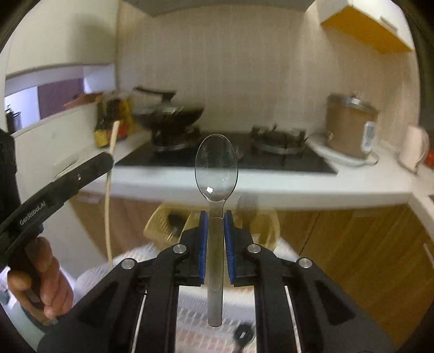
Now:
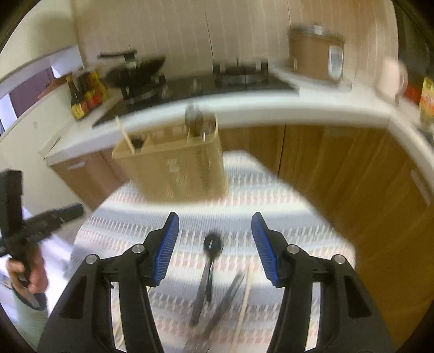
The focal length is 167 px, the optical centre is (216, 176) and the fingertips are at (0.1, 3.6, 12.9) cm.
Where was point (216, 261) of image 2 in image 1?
[245, 348]
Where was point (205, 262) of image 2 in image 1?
[233, 349]
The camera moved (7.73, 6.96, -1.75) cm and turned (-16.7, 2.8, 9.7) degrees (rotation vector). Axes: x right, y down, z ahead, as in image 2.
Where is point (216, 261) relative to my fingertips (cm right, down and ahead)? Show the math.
Same point in image 1: (245, 348)
Lens distortion: too large to triangulate
Depth ≈ 25.2 cm
Right of the camera ≈ 0.1 cm
Down from the camera ≈ 14.0 cm
Offset = (right, down, depth) − fingertips = (0.1, 14.0, 25.2) − (0.1, 3.6, 12.9) = (0.0, 10.4, 12.3) cm
Between the fingers? no
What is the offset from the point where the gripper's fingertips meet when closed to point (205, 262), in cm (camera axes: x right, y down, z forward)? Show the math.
Same point in image 1: (233, 349)
Lens distortion: too large to triangulate
Depth ≈ 25.4 cm
Right of the camera ≈ -1.9 cm
Down from the camera ≈ 14.5 cm
Offset = (right, down, depth) − fingertips = (-1.9, 14.5, 25.4) − (0.1, 3.6, 12.9) = (-2.0, 10.9, 12.5) cm
Between the fingers? no
